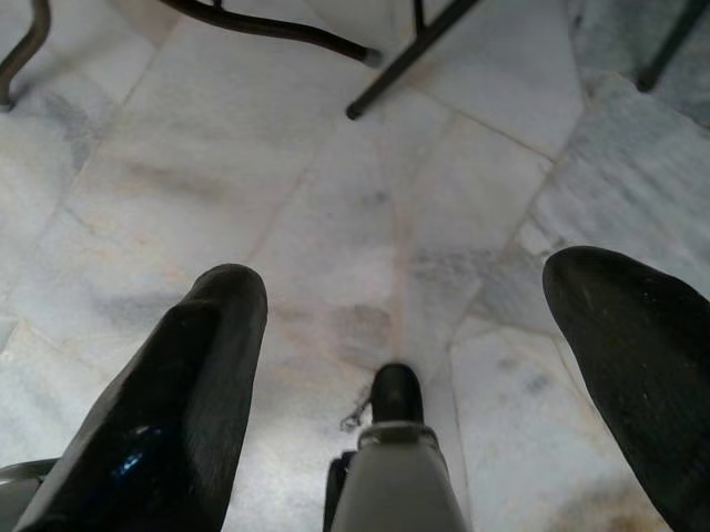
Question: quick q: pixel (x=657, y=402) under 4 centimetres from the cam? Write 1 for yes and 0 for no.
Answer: 0

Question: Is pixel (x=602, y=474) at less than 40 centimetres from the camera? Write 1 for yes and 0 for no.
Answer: 0

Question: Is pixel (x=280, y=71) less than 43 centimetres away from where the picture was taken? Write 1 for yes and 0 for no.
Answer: 0

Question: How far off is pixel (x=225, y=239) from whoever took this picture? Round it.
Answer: The z-distance from the camera to pixel (x=225, y=239) is 68 centimetres.

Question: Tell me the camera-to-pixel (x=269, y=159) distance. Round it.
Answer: The z-distance from the camera to pixel (x=269, y=159) is 69 centimetres.

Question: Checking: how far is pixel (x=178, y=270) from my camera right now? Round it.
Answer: Along the camera's viewing axis, pixel (x=178, y=270) is 69 centimetres out.

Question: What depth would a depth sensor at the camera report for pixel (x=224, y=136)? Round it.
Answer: Seen from the camera, pixel (x=224, y=136) lies at a depth of 70 centimetres.

